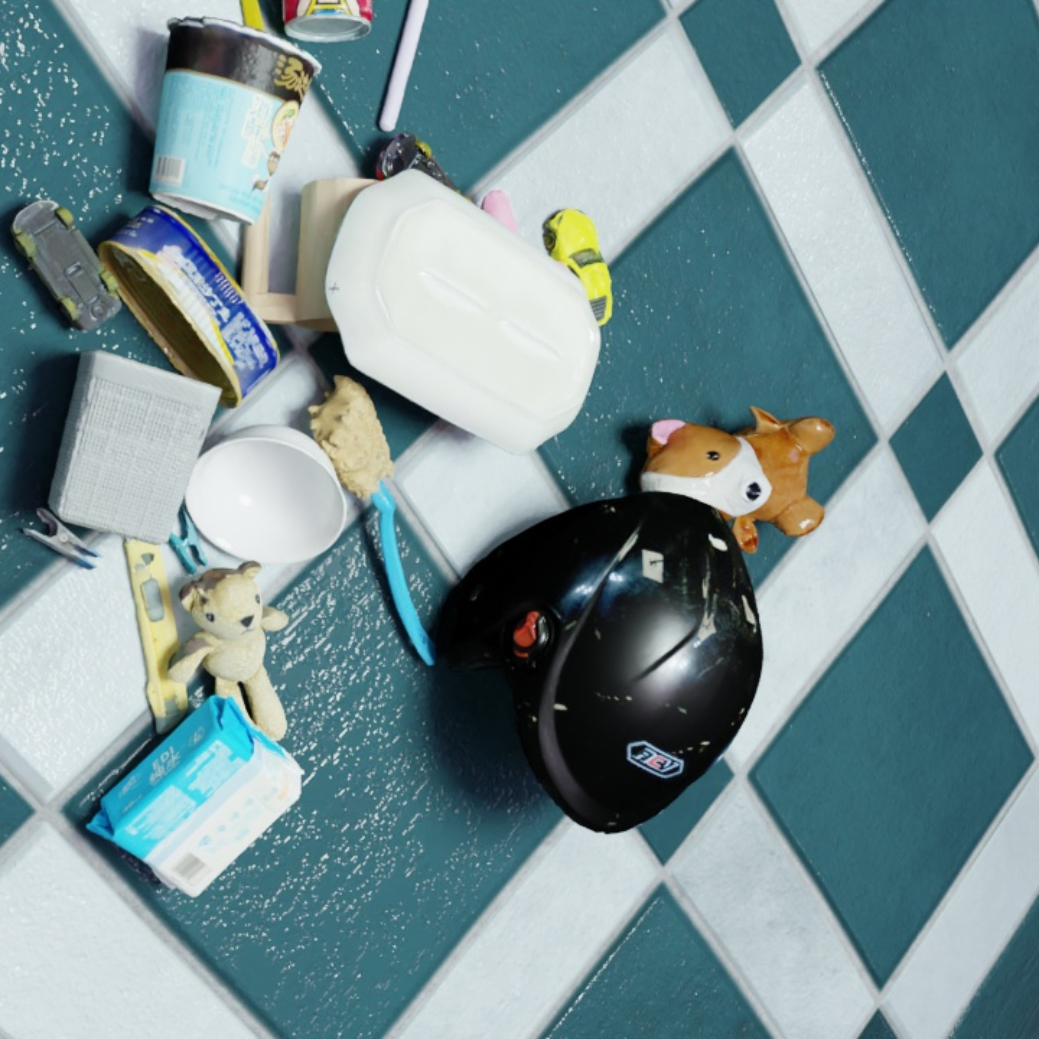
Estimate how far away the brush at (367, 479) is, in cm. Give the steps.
Opposite edges: (331, 389), (435, 663)
Physical span parallel to the image plane ≈ 23.2 cm
Apparent span = √((435 − 331)² + (663 − 389)²) = 293 px
Focal length ≈ 1320 px
Depth = focal length × physical span / apparent span = 1320 × 23.2 / 293 = 104.5 cm
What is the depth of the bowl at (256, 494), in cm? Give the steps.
Opposite edges: (184, 496), (346, 497)
Physical span parallel to the image plane ≈ 12.0 cm
Apparent span = √((346 − 184)² + (497 − 496)²) = 162 px
Depth = focal length × physical span / apparent span = 1320 × 12.0 / 162 = 97.8 cm
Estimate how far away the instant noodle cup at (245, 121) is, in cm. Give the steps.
Opposite edges: (253, 29), (190, 214)
Physical span parallel to the image plane ≈ 13.8 cm
Apparent span = √((253 − 190)² + (214 − 29)²) = 195 px
Depth = focal length × physical span / apparent span = 1320 × 13.8 / 195 = 93.4 cm
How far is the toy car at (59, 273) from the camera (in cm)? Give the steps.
Opposite edges: (27, 204), (102, 323)
Physical span parallel to the image plane ≈ 9.6 cm
Apparent span = √((102 − 27)² + (323 − 204)²) = 141 px
Depth = focal length × physical span / apparent span = 1320 × 9.6 / 141 = 89.9 cm
